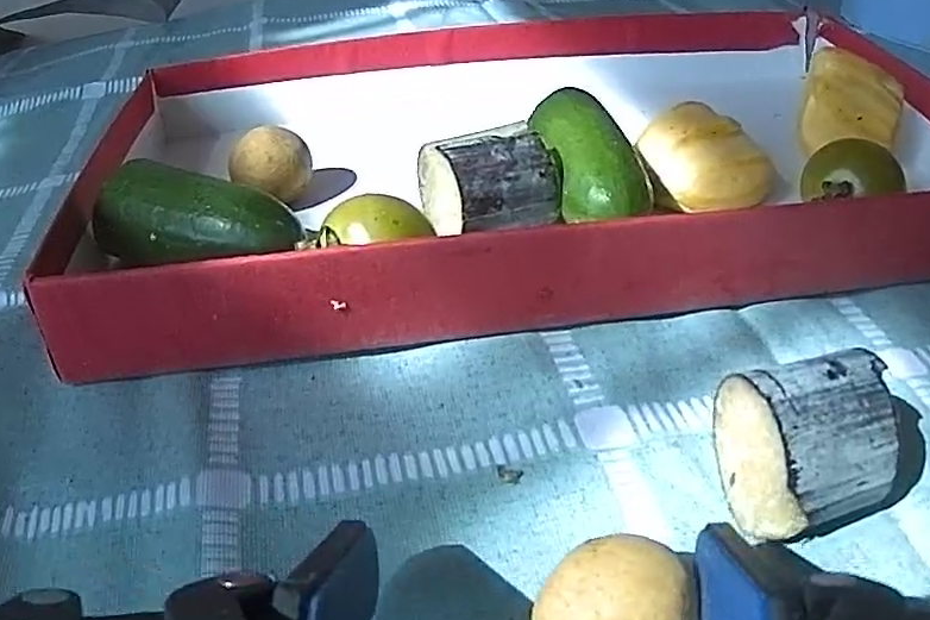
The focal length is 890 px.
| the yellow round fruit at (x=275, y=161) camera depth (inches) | 11 |
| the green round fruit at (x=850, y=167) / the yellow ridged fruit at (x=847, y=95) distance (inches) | 2 |
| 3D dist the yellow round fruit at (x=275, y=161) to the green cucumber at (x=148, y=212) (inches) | 2 |
